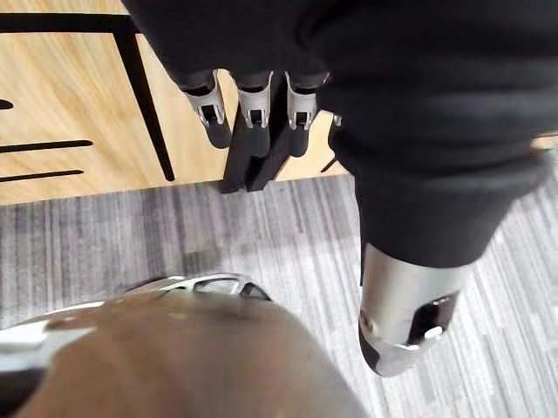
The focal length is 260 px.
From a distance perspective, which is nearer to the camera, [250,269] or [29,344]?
[29,344]

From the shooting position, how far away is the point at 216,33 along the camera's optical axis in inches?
2.73

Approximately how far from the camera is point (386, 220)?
8.0 centimetres

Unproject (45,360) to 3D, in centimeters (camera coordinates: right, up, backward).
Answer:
(-10.9, -6.5, -11.8)

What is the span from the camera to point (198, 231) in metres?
0.66

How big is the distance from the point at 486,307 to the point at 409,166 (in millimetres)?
1028

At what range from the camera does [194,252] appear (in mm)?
646

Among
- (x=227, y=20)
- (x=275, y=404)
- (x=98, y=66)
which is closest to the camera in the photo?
(x=227, y=20)

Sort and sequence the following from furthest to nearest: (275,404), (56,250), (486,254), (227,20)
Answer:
(486,254), (56,250), (275,404), (227,20)

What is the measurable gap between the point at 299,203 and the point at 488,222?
0.68m

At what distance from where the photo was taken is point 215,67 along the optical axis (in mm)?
86

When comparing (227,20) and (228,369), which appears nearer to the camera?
(227,20)

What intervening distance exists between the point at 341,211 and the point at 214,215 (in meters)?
0.36

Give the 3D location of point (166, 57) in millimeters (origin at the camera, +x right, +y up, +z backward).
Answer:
(-37, 50, -82)

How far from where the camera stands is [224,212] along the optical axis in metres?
0.69

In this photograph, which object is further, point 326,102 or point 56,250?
point 56,250

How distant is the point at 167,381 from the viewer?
110mm

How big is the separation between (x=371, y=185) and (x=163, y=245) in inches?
25.20

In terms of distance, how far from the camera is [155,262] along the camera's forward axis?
24.11 inches

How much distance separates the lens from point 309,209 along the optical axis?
75.4 cm

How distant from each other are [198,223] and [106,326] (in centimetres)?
53.5

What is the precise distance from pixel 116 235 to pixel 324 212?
52.8 cm

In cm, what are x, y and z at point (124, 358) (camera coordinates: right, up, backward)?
(-7.5, -6.5, -12.2)
